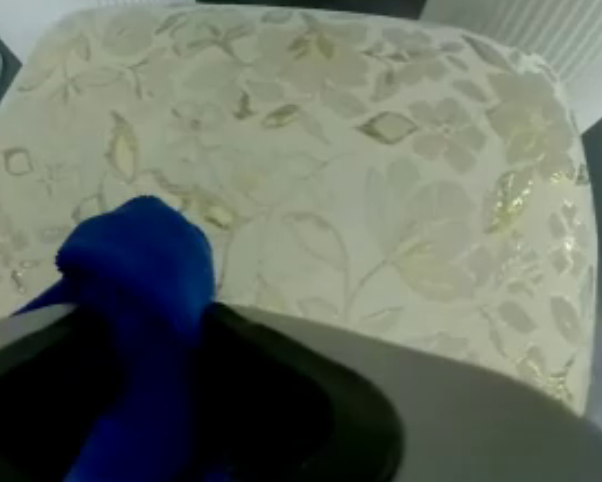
Out of pixel (403, 3) and pixel (149, 276), the one further from the camera is pixel (403, 3).
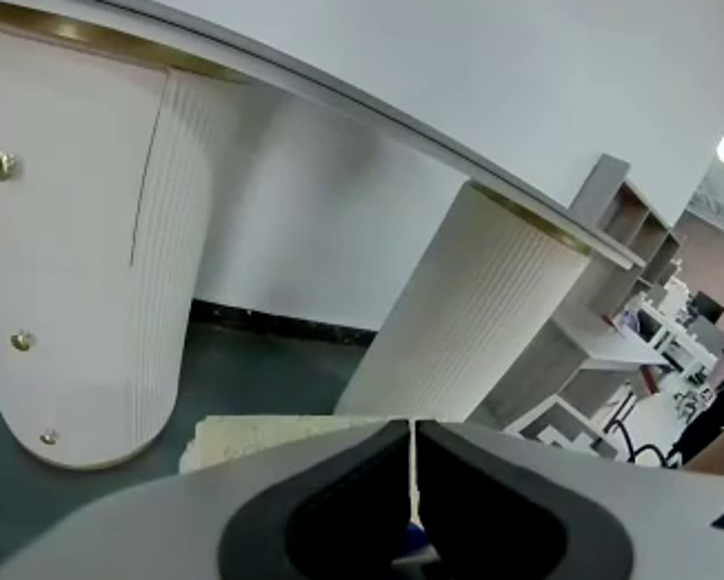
Out of pixel (225, 43) and the seat near (265, 438), the one further from the camera is the seat near (265, 438).
